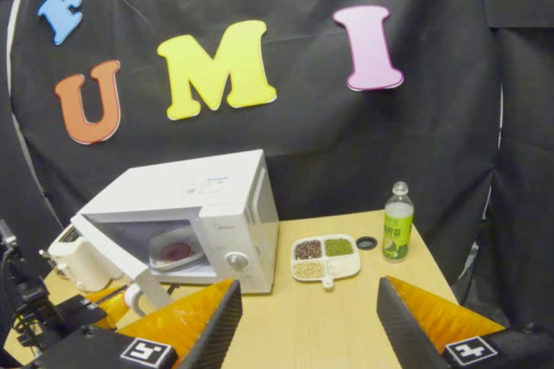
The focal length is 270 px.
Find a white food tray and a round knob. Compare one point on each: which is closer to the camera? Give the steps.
White food tray: at (340, 266), depth: about 57.8 cm
Round knob: at (237, 259), depth: about 47.0 cm
Comparison: 47.0 < 57.8
Answer: round knob
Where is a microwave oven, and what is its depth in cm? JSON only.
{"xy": [191, 210], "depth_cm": 46.5}
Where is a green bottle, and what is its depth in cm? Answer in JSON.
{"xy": [397, 208], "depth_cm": 51.7}
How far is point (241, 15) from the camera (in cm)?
67.8
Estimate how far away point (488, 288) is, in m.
0.945
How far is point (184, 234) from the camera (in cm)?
70.3
